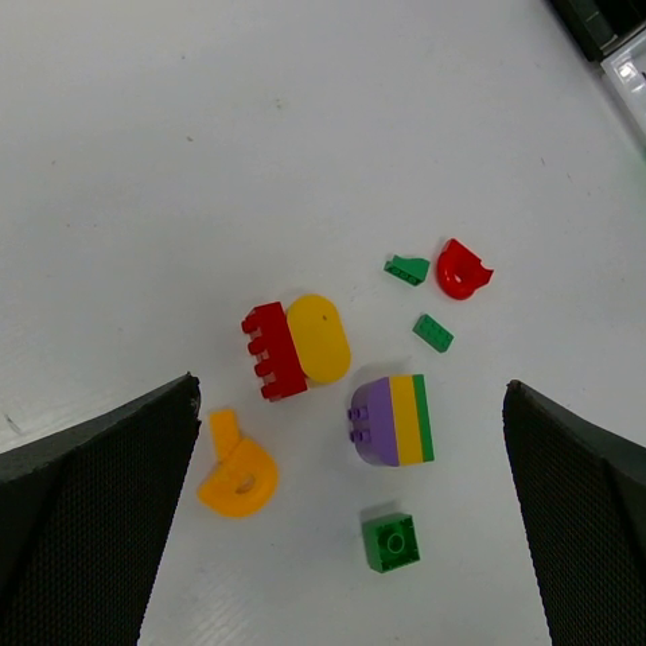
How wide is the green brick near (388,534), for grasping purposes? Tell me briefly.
Maybe 36 millimetres.

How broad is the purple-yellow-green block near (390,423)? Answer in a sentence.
It measures about 56 millimetres.

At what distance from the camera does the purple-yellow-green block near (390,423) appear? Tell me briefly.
373 millimetres, roughly.

